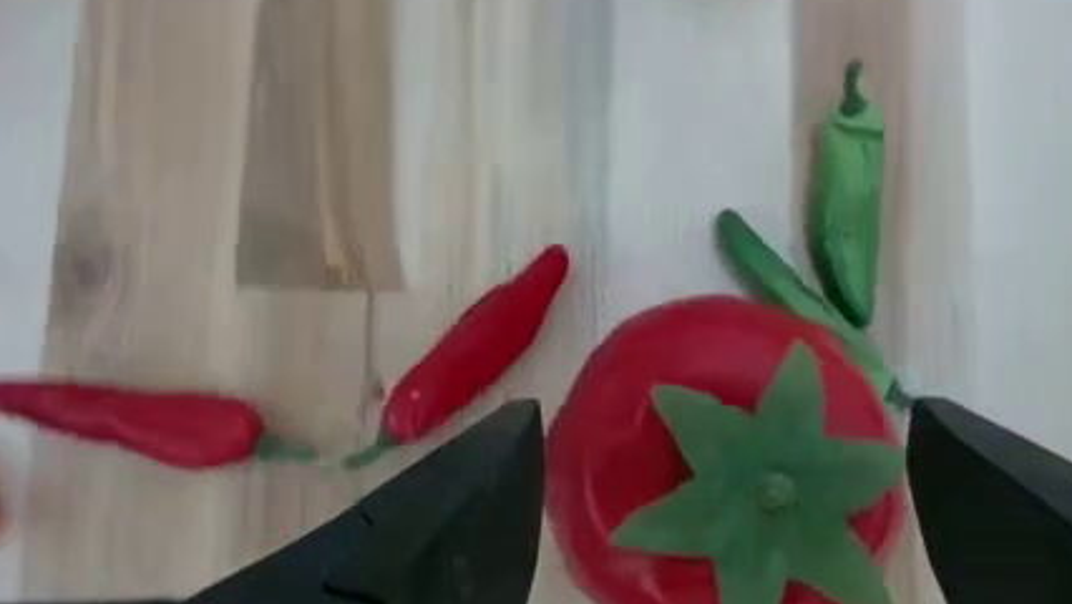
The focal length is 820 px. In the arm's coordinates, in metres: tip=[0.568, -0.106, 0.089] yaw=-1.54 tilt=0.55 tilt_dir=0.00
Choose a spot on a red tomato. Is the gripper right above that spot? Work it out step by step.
Red tomato: at (723, 481)
Where the gripper would land: (723, 439)
Gap right in the image ≈ 0.000 m
Gap up in the image ≈ -0.006 m
Image right, in the arm's axes = (cos(yaw), sin(yaw)) = (cos(-1.54), sin(-1.54)) = (0.031, -1.000)
Image up, in the arm's axes = (-sin(yaw), cos(yaw)) = (1.000, 0.031)
Move = gap right × image right + gap up × image up = 0.000 × (0.031, -1.000) + (-0.006) × (1.000, 0.031) = (-0.006, 0.000) m
Goal = tip + move = (0.568, -0.106) + (-0.006, 0.000) = (0.562, -0.106) m
Distance to move = √((-0.006)² + 0.000²) = 0.006 m
Lined up (within 0.02 m)? 0.006 < 0.02, so yes
